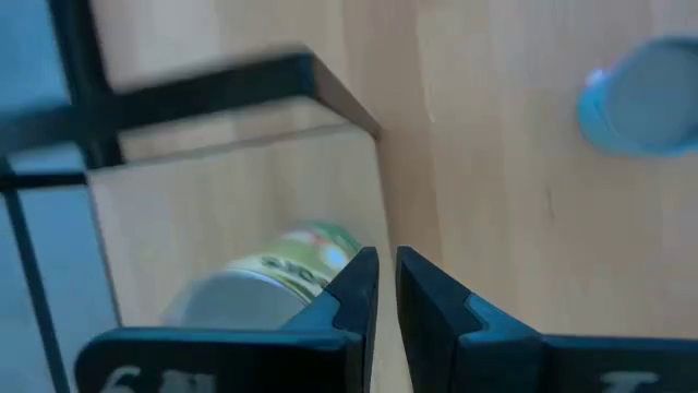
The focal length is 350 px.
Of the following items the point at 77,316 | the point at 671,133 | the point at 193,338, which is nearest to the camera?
the point at 193,338

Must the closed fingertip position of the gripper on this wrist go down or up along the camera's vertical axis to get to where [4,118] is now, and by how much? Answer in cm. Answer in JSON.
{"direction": "up", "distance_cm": 4.0}

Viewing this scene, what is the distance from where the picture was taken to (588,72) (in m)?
0.225

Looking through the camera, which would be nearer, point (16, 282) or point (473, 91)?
point (473, 91)

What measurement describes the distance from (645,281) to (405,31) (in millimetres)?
233

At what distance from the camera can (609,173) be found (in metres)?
0.230

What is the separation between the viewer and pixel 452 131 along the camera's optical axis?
0.797ft

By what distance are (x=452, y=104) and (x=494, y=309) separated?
0.199 meters

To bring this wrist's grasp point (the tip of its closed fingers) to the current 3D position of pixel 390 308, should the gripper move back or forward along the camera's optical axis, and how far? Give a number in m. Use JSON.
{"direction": "forward", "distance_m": 0.110}

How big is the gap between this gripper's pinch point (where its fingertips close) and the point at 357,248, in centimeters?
10.3

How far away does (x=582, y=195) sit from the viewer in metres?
0.234

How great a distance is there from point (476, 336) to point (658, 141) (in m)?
0.221

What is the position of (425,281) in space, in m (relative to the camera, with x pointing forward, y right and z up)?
(0.080, 0.017, -0.018)

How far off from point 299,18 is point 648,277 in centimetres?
29.8

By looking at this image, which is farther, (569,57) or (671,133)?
(569,57)

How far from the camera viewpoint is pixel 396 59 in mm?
243

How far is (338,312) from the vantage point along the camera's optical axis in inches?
2.53

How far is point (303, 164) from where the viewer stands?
217 mm

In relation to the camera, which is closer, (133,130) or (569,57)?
(133,130)

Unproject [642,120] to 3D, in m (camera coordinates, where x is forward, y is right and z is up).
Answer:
(0.201, 0.168, 0.046)

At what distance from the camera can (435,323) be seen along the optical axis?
0.068 m

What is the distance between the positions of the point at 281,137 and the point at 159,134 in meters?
0.100

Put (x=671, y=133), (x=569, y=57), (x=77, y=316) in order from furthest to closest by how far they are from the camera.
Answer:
(x=77, y=316)
(x=569, y=57)
(x=671, y=133)

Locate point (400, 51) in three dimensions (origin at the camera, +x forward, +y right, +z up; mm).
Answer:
(242, 34, 102)

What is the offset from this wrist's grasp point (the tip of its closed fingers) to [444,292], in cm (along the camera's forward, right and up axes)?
(-3.6, 0.9, 0.0)

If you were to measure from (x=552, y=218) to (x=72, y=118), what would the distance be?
0.847 feet

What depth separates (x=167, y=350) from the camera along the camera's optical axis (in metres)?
0.035
